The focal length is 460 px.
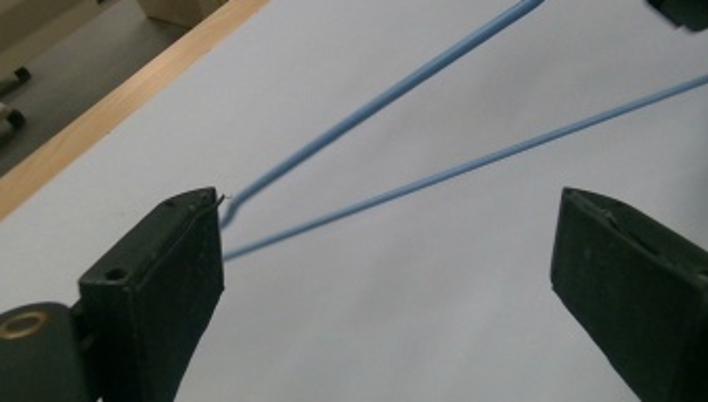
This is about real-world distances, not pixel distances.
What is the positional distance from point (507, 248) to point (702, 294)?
19.0cm

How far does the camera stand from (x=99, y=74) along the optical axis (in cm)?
166.3

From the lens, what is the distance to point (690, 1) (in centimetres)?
14.4

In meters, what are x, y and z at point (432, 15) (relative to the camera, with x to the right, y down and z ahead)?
(0.069, -0.165, 0.401)

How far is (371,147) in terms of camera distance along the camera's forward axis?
31.7 centimetres

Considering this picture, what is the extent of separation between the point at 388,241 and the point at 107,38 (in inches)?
79.01

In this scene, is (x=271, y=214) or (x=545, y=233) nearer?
(x=545, y=233)

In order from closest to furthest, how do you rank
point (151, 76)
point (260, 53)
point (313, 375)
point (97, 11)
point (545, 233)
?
1. point (313, 375)
2. point (545, 233)
3. point (260, 53)
4. point (151, 76)
5. point (97, 11)

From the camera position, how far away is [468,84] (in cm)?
33.6

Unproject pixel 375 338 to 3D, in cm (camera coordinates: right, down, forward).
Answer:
(1.1, 7.0, 23.4)

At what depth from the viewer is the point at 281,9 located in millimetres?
467

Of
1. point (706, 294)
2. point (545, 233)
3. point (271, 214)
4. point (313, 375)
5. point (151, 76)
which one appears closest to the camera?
point (706, 294)

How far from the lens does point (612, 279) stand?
0.081 meters

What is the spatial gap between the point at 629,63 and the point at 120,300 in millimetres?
353

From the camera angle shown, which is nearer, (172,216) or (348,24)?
(172,216)

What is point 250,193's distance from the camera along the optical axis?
304 mm

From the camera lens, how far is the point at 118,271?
0.219 feet

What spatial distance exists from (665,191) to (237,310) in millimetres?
245

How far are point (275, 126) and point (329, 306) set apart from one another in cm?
16.2

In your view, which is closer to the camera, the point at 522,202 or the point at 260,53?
the point at 522,202

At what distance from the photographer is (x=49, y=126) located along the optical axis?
1.513 metres

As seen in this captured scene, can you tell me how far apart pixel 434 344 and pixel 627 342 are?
154 mm

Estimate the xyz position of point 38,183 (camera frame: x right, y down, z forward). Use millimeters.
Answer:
(-286, -16, 400)
